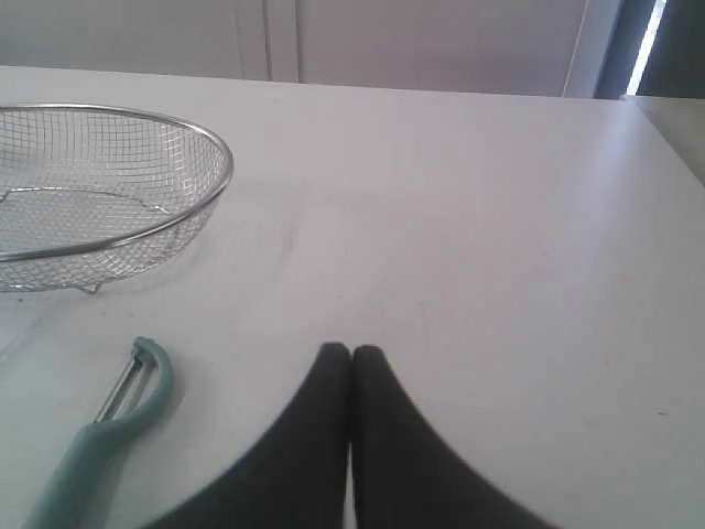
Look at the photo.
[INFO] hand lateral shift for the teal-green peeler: 0.12m to the left.
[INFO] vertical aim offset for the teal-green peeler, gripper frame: 0.11m down.
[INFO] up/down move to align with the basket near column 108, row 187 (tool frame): 0.05m down.
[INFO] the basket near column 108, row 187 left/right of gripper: Left.
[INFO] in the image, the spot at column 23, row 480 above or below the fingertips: Below.
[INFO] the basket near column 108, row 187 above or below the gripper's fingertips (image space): Above.
